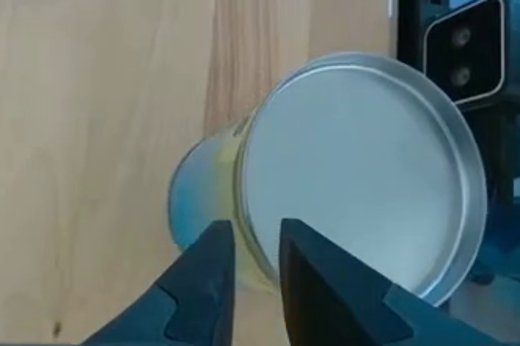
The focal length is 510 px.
To point the jaws dead-on at the blue-labelled can at (357, 173), how much should they move horizontally and vertically in the end effector's frame, in cm? Positive means left and up.

-2.9, +0.7

Can you tell how far the blue-labelled can at (357, 173) is from the camera, in cm?

13.0

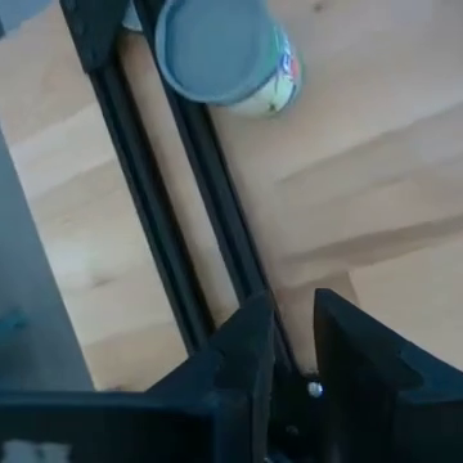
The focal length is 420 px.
To point the jaws dead-on at the green-yellow can at (215, 48), how much should they move horizontally and vertically in the end effector's frame, in cm? Count left and up as positive.

+3.0, +7.4

Can you tell how far the green-yellow can at (215, 48) is from the camera, in cm?

22.0

